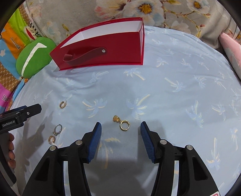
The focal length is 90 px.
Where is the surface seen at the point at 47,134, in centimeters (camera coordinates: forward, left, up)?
(13.8, 14.9, -6.7)

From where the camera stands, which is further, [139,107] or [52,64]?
[52,64]

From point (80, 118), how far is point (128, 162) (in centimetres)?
10.7

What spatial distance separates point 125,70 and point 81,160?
0.668 ft

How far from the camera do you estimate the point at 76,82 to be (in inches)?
8.82

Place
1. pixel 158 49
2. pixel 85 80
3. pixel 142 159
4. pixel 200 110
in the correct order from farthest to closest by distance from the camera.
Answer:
pixel 158 49 > pixel 85 80 > pixel 200 110 > pixel 142 159

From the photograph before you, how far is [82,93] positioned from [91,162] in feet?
0.462

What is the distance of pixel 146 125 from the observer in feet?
0.357

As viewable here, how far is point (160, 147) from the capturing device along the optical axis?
0.236ft

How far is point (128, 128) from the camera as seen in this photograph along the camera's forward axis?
0.130 meters

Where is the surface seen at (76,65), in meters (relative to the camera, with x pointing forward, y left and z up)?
(0.275, 0.151, 0.122)

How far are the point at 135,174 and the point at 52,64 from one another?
0.579 m

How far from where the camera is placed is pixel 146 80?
0.616 ft

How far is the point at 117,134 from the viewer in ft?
0.419

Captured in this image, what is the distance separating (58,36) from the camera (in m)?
0.410

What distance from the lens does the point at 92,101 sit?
174 mm

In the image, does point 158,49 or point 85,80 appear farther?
point 158,49
